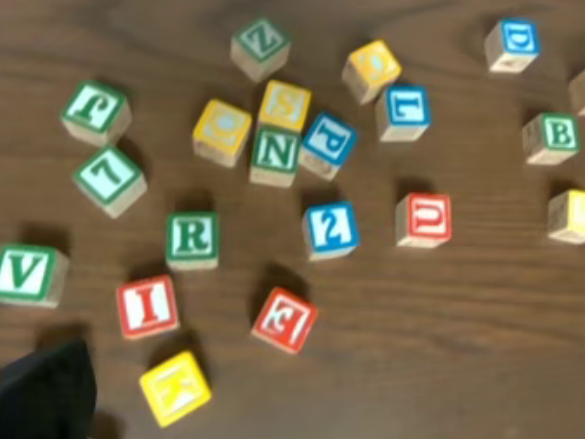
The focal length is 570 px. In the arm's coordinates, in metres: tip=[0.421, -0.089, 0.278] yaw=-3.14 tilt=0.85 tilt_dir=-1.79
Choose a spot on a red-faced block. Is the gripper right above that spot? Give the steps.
Red-faced block: pixel (144, 307)
Going straight down, the gripper lands at: (245, 381)
Error right in the image ≈ -0.062 m
Error up in the image ≈ 0.039 m
Image right, in the arm's axes = (cos(yaw), sin(yaw)) = (cos(-3.14), sin(-3.14)) = (-1.000, -0.002)
Image up, in the arm's axes = (-sin(yaw), cos(yaw)) = (0.002, -1.000)
Move = error right × image right + error up × image up = -0.062 × (-1.000, -0.002) + 0.039 × (0.002, -1.000) = (0.062, -0.039) m
Target = tip + move = (0.421, -0.089) + (0.062, -0.039) = (0.483, -0.128) m
Distance to move = √(0.062² + (-0.039)²) = 0.073 m
Lined up (within 0.02 m)? 0.073 ≥ 0.02, so no
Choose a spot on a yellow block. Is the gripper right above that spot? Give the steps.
Yellow block: pixel (283, 110)
Going straight down, the gripper lands at: (245, 381)
Error right in the image ≈ 0.009 m
Error up in the image ≈ 0.172 m
Image right, in the arm's axes = (cos(yaw), sin(yaw)) = (cos(-3.14), sin(-3.14)) = (-1.000, -0.002)
Image up, in the arm's axes = (-sin(yaw), cos(yaw)) = (0.002, -1.000)
Move = error right × image right + error up × image up = 0.009 × (-1.000, -0.002) + 0.172 × (0.002, -1.000) = (-0.009, -0.172) m
Target = tip + move = (0.421, -0.089) + (-0.009, -0.172) = (0.412, -0.261) m
Distance to move = √((-0.009)² + (-0.172)²) = 0.172 m
Lined up (within 0.02 m)? 0.172 ≥ 0.02, so no
